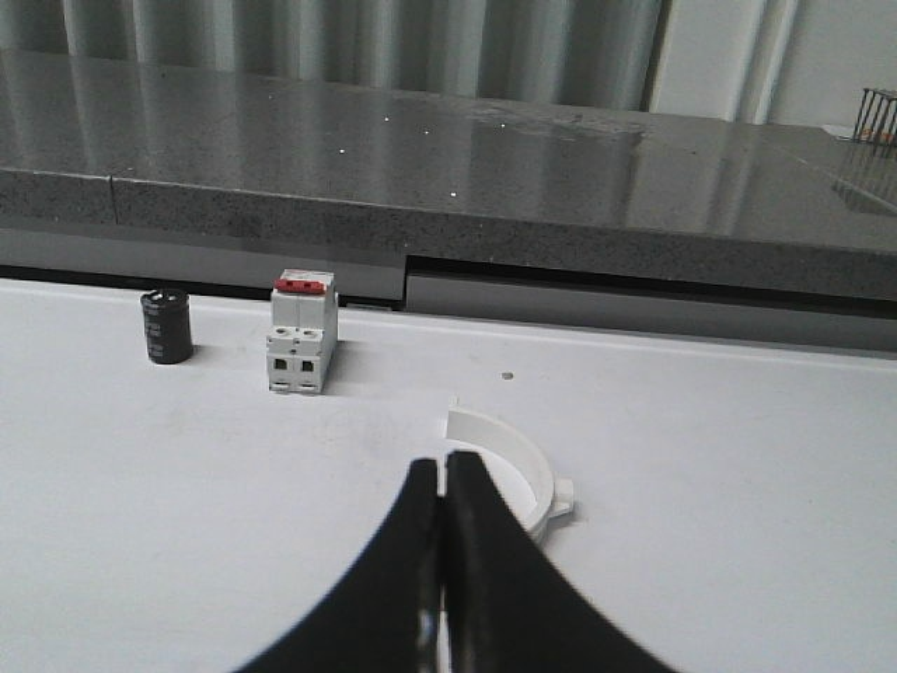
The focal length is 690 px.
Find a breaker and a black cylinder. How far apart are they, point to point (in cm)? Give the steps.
Breaker: pixel (303, 295), depth ≈ 45.4 cm
Black cylinder: pixel (166, 307), depth ≈ 46.4 cm
Difference in the image plane ≈ 9.4 cm
Depth difference = 46.4 - 45.4 = 1.0 cm
Total distance = √(difference in the image plane² + depth difference²) = √(9.4² + 1.0²) = 9.5 cm
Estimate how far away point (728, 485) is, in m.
0.420
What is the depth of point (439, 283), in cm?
58.6
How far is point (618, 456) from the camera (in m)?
0.438
